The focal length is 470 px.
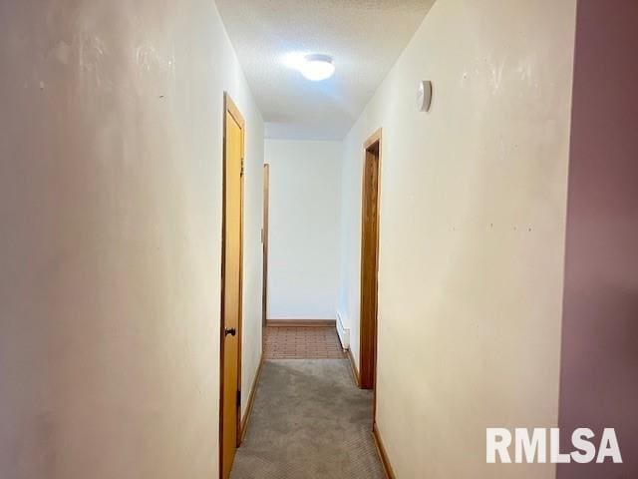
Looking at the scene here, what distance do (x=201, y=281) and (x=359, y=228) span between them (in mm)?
2479

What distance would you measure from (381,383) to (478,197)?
6.32 ft

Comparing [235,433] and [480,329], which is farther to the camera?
[235,433]

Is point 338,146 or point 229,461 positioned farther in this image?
point 338,146

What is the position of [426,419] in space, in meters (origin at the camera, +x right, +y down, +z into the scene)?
(0.44, 0.74, 1.92)

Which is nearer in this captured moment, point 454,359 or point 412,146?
point 454,359

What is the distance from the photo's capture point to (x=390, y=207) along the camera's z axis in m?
2.77

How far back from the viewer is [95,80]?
86 cm

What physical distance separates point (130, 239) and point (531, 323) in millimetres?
916

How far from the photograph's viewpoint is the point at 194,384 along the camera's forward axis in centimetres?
170

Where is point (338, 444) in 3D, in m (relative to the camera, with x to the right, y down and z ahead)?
(0.13, 1.34, 3.05)

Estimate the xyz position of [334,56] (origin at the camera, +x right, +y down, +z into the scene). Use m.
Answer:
(0.08, -0.99, 2.54)

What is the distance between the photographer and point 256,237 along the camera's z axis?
396cm

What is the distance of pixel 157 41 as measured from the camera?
1214 mm

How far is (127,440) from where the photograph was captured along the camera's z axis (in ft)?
3.45

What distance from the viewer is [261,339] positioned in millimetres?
4641

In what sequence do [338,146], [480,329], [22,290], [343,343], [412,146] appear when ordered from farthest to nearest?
[338,146]
[343,343]
[412,146]
[480,329]
[22,290]

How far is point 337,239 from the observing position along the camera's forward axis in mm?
6008

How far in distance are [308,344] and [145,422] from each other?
13.7 feet

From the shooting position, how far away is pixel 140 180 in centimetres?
110

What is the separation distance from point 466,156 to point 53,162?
1.17 m

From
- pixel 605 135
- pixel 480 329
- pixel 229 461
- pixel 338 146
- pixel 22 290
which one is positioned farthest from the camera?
pixel 338 146

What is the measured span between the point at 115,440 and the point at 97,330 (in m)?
0.27
